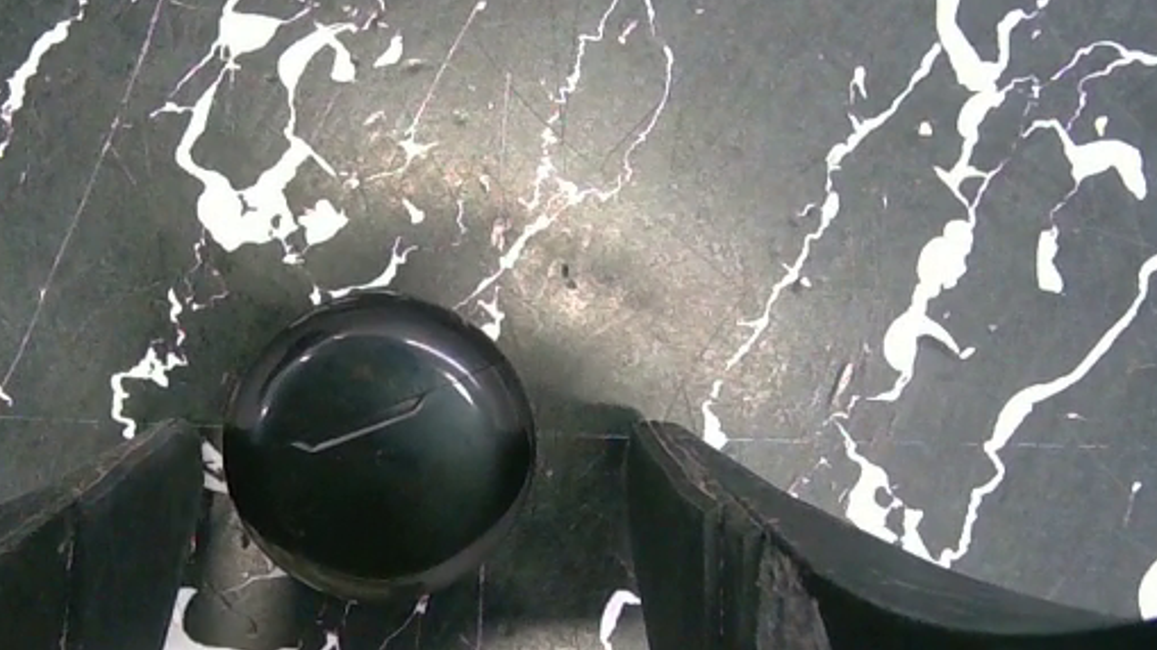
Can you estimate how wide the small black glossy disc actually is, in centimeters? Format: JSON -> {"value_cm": 4.6}
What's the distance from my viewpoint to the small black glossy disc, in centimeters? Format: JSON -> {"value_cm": 13.3}
